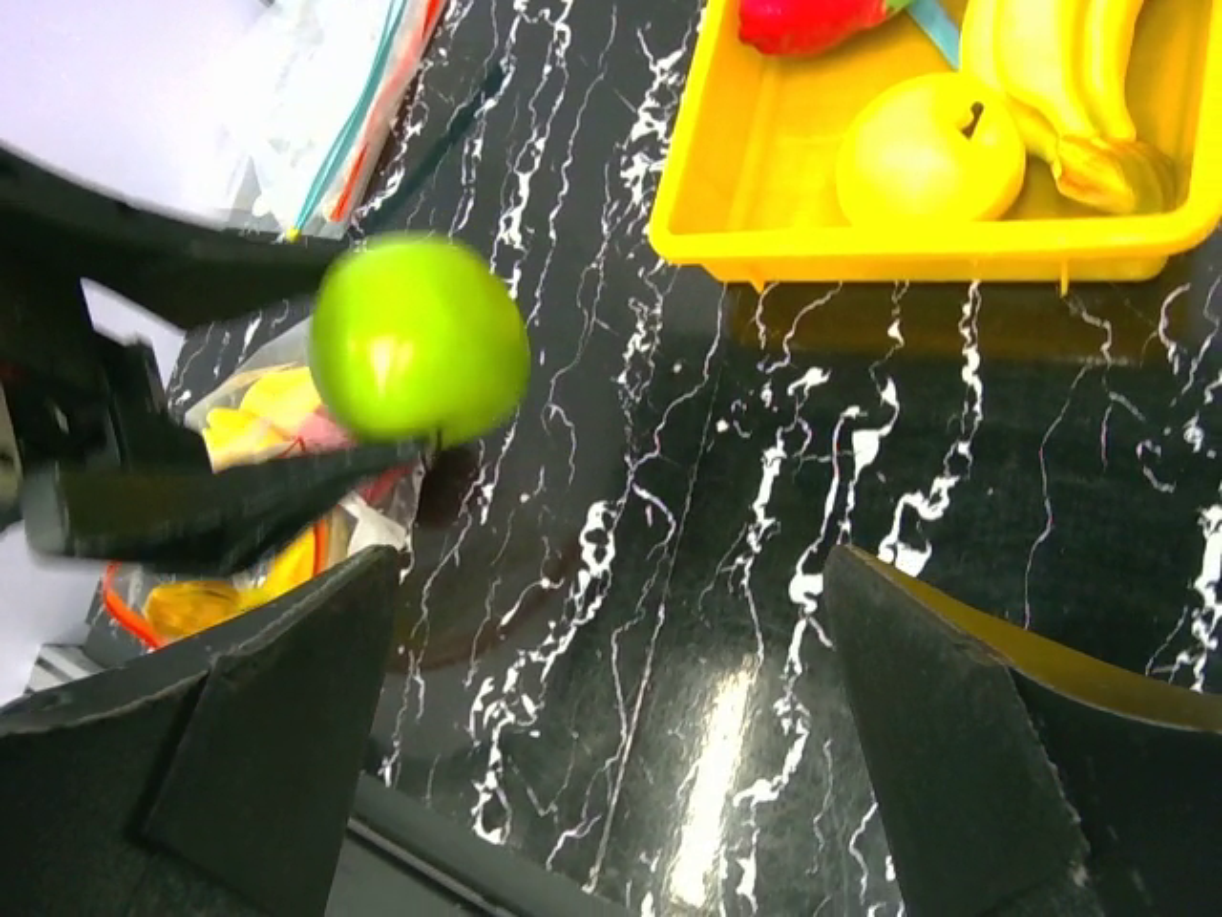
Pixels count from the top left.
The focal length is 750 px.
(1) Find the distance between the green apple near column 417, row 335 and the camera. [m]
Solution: 0.243 meters.
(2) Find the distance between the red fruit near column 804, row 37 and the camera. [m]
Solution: 0.409 meters.
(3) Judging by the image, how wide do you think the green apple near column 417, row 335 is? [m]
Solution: 0.074 meters.
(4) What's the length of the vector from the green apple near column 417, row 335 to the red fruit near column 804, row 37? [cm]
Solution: 30.6 centimeters.
